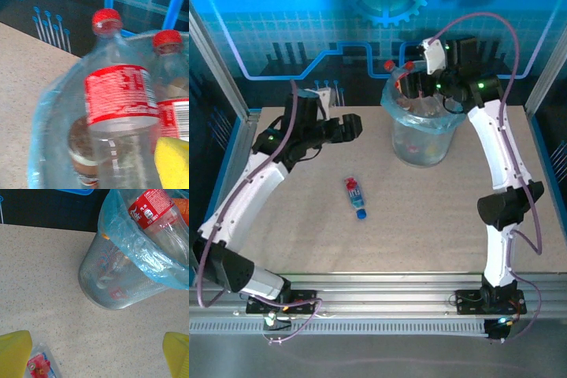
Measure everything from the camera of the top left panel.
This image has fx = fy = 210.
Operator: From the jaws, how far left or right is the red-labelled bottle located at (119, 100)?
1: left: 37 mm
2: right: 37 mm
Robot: 2
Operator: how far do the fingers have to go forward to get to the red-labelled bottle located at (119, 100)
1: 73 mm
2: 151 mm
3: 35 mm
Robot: 1
